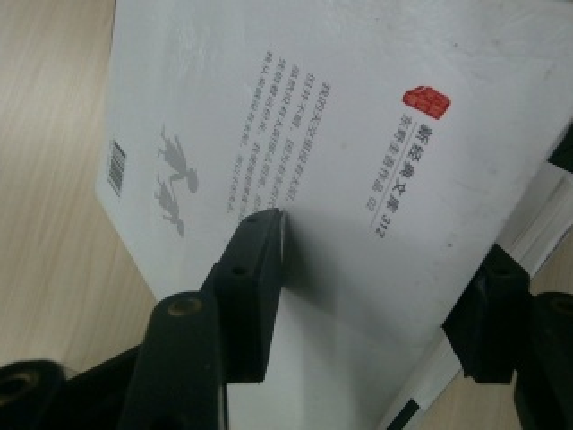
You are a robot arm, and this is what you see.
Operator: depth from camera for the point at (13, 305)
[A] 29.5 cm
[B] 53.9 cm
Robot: A
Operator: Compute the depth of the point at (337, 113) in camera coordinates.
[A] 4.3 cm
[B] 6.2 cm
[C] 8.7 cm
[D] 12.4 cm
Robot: C
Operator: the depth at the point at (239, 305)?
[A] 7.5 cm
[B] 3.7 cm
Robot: A
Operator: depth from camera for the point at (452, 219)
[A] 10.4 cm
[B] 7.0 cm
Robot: B
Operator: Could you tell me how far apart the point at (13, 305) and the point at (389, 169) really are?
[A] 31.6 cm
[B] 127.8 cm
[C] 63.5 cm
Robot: A
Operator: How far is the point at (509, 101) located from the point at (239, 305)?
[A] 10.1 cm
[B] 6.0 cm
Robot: B
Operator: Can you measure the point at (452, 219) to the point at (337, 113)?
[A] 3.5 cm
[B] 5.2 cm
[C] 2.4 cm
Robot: A
